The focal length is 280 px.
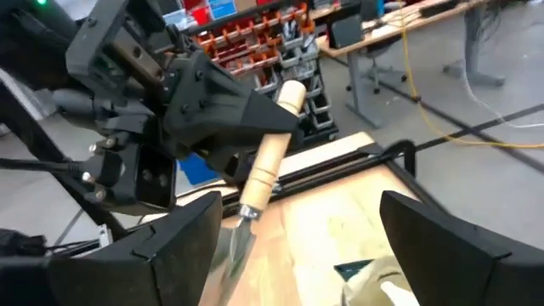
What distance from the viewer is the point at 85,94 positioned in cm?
21.8

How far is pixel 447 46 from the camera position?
364.5cm

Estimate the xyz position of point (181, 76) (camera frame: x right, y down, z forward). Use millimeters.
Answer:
(-58, -50, 173)

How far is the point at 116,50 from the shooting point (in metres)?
0.136

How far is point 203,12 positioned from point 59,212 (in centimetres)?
258.9

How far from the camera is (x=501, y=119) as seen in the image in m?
2.090

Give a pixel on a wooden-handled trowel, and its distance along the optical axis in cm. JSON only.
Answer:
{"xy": [264, 170], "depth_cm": 17.1}

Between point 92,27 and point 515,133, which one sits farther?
point 515,133

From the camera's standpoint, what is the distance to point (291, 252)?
0.576 metres

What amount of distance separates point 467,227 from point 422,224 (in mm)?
11

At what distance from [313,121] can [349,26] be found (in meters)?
0.781

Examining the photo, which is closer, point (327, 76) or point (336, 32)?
point (336, 32)

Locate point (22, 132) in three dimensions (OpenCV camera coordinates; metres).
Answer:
(-0.501, -0.045, 0.544)

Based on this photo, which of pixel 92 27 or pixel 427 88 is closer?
pixel 92 27

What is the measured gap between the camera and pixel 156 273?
0.060 meters

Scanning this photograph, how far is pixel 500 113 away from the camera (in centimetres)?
214.6

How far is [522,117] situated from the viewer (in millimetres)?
2043

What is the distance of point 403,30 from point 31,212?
420.3 centimetres
